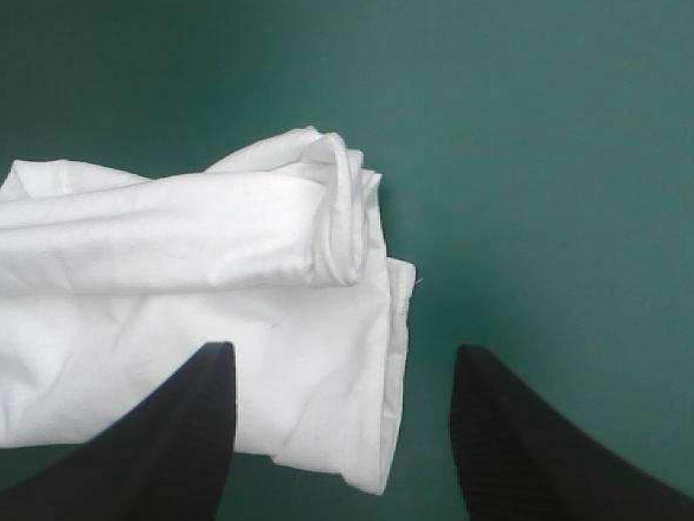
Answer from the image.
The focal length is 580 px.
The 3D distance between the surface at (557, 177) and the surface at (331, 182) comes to 10.5 cm.
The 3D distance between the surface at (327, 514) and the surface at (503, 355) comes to 11.1 cm.
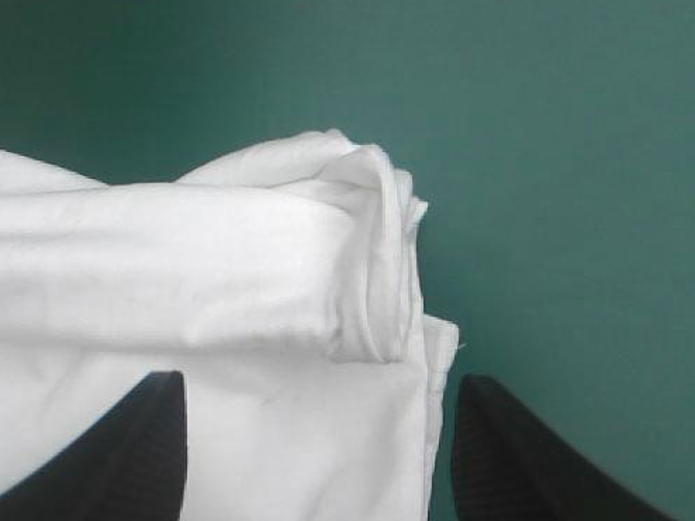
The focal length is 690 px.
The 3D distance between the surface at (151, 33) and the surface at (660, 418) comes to 22.4 cm.
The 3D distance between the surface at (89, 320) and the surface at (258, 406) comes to 6.3 cm.
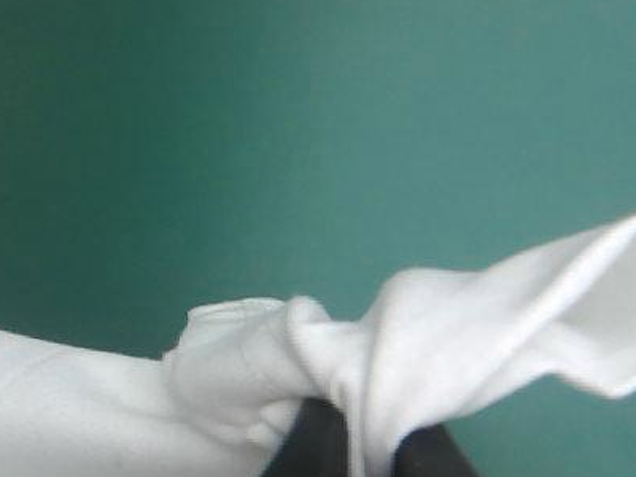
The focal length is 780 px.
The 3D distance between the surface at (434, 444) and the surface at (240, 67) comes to 26.9 cm.
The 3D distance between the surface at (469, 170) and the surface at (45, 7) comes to 20.2 cm.
